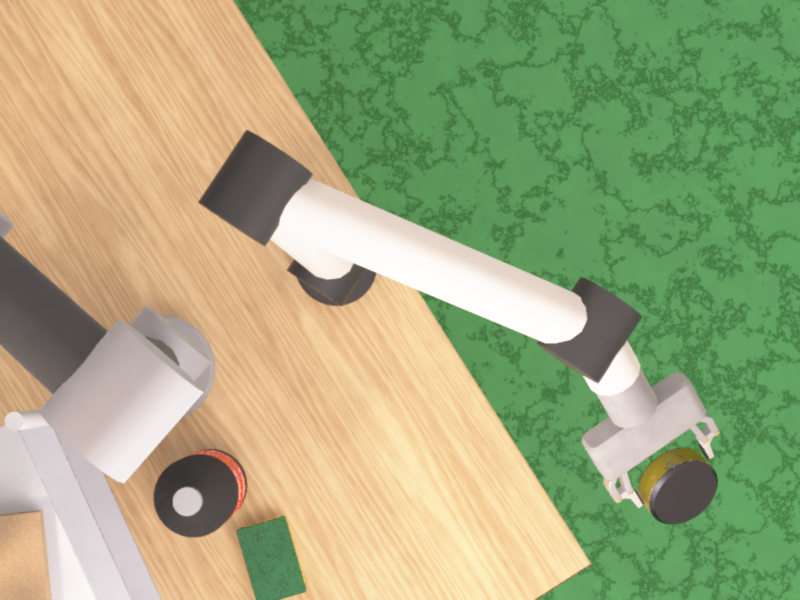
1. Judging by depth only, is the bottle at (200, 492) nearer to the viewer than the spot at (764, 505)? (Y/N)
Y.
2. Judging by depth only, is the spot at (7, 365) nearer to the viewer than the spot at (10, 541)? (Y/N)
N.
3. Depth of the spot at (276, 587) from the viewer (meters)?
2.41 meters.
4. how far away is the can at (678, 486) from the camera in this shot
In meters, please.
2.22 meters.
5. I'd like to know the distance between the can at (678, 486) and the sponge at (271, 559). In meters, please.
0.51 meters.
